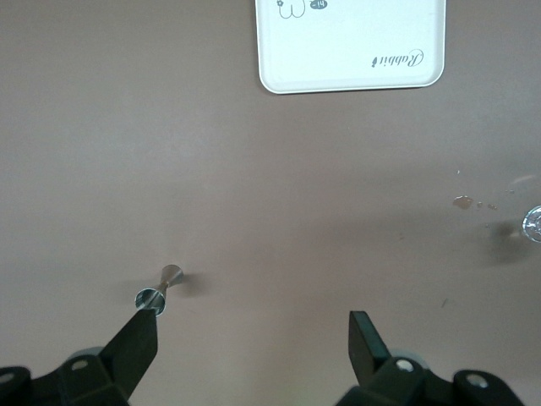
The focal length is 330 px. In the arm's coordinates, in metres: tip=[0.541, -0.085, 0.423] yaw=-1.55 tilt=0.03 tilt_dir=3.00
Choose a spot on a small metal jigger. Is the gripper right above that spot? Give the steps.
Small metal jigger: at (161, 288)
Going straight down, the gripper lands at: (268, 212)
Offset right in the picture ≈ -0.178 m
Offset up in the picture ≈ -0.114 m
Picture right, in the arm's axes = (cos(yaw), sin(yaw)) = (cos(-1.55), sin(-1.55)) = (0.021, -1.000)
Picture up, in the arm's axes = (-sin(yaw), cos(yaw)) = (1.000, 0.021)
Move = offset right * picture right + offset up * picture up = -0.178 * (0.021, -1.000) + (-0.114) * (1.000, 0.021) = (-0.118, 0.176) m
Target = tip + move = (0.541, -0.085) + (-0.118, 0.176) = (0.423, 0.091) m
Distance to move = sqrt((-0.118)^2 + 0.176^2) = 0.212 m
Lined up (within 0.02 m)? 0.212 >= 0.02, so no
